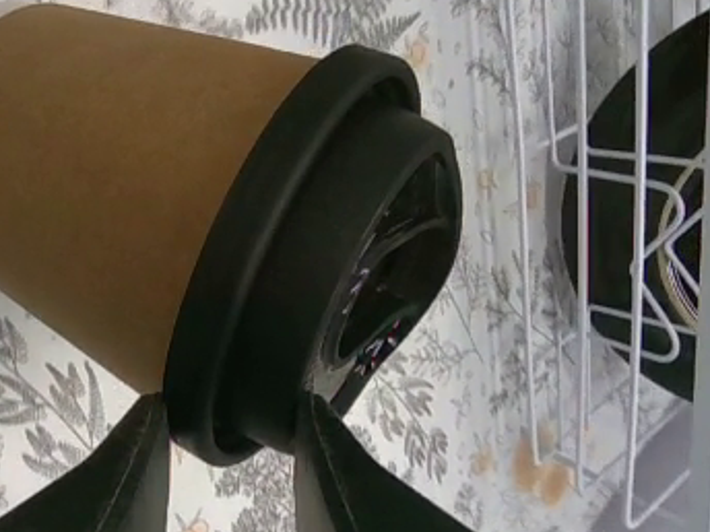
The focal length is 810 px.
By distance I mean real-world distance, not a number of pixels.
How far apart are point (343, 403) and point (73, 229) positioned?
70mm

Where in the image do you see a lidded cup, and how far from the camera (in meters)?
[95, 198], 0.138 meters

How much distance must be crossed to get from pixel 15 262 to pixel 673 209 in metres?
0.319

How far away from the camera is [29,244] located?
147 mm

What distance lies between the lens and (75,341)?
0.508ft

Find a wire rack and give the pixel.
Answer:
[644, 50]

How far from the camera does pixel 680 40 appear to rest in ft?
1.275

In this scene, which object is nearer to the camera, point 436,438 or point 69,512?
point 69,512

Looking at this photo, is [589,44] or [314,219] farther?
[589,44]

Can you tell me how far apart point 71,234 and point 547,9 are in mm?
334

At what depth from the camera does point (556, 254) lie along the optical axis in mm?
462

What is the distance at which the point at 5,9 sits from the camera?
173 millimetres

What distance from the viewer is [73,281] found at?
0.467 feet

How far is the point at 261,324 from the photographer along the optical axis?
12.9 cm

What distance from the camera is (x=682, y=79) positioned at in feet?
1.269

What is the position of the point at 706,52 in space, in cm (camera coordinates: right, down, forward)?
(15.1, -9.2, 38.1)

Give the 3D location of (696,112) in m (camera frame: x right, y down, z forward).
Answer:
(0.148, -0.067, 0.382)

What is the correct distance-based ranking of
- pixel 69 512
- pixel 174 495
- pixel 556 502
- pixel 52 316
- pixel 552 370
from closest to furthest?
pixel 69 512 → pixel 52 316 → pixel 174 495 → pixel 552 370 → pixel 556 502

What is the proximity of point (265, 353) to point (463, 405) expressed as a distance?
30.6 cm

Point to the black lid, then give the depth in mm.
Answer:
(341, 271), 129 mm
